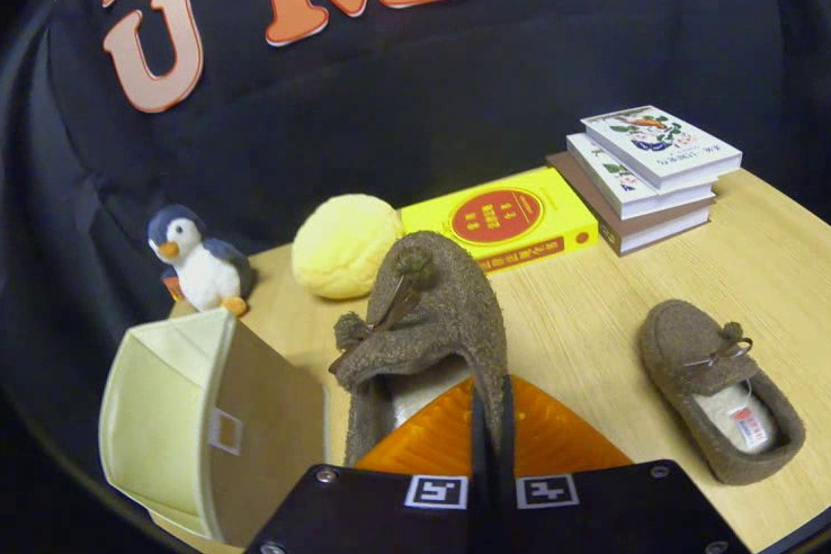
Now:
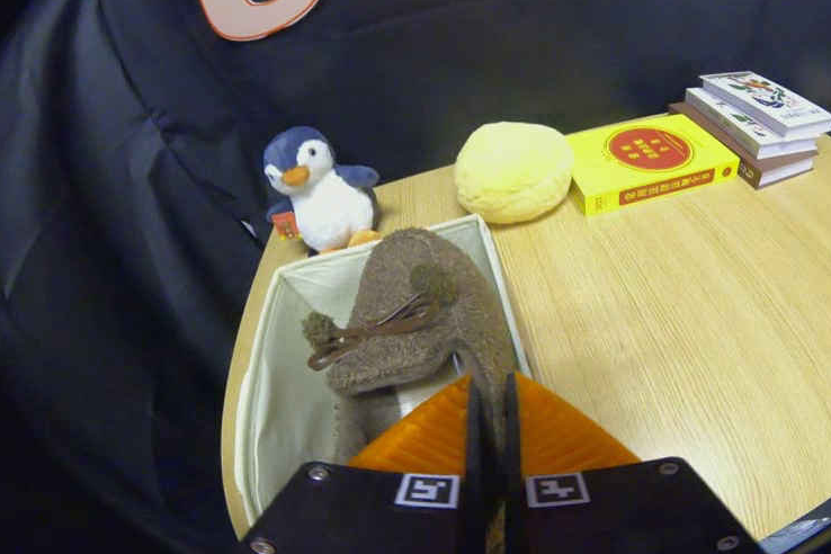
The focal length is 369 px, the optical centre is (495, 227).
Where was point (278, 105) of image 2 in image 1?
[185, 171]
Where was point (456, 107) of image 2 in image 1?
[325, 175]
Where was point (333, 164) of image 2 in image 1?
[201, 239]
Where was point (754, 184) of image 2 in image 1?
[617, 249]
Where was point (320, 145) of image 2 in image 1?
[187, 223]
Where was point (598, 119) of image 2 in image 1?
[472, 177]
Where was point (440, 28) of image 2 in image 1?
[303, 96]
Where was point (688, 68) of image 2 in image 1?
[580, 107]
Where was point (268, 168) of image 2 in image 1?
[150, 241]
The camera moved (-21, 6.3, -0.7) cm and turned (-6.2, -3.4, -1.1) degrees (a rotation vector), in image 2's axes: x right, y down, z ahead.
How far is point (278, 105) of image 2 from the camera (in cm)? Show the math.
Match in image 1: (185, 171)
Lens distortion: too large to triangulate
Depth by eye: about 62.3 cm
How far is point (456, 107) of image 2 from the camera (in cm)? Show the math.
Match in image 1: (325, 175)
Lens distortion: too large to triangulate
Depth by eye: about 66.8 cm
